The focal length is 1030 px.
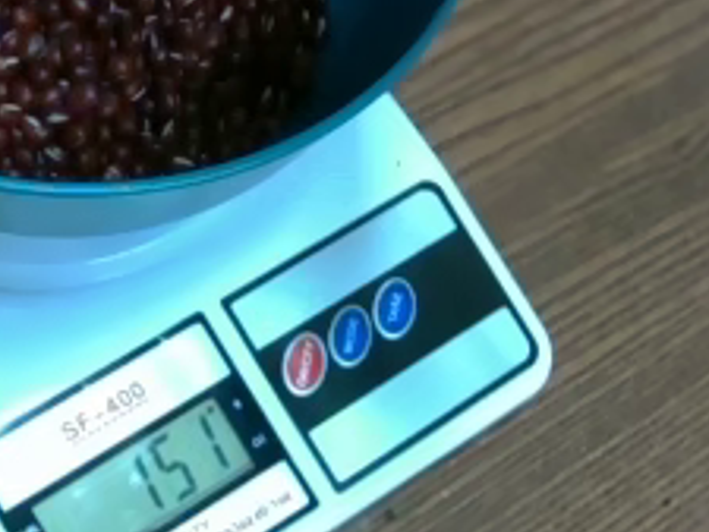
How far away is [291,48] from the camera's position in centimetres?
24.5

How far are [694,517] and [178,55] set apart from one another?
186 millimetres

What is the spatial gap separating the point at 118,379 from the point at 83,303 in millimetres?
20

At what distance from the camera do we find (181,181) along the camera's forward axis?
0.580 feet

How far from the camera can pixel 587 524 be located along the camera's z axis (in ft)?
0.938

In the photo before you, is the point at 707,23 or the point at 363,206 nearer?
the point at 363,206

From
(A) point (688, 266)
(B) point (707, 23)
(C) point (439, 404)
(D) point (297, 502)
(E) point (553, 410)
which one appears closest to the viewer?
(D) point (297, 502)

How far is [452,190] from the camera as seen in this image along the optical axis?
285 millimetres

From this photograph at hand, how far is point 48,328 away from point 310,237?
7.1cm

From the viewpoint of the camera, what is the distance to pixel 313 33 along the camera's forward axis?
0.248 meters

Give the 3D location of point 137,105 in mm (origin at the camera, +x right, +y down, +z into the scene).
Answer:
(-48, -35, 225)

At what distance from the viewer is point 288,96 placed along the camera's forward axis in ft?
0.794

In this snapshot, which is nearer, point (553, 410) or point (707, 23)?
point (553, 410)

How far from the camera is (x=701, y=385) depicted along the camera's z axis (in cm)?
31.1

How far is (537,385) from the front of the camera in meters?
0.280

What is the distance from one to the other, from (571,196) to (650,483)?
0.085 meters

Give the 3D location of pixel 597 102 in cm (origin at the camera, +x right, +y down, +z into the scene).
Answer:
(7.0, -4.8, 33.5)

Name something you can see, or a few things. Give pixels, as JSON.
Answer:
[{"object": "display window", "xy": [155, 480]}]
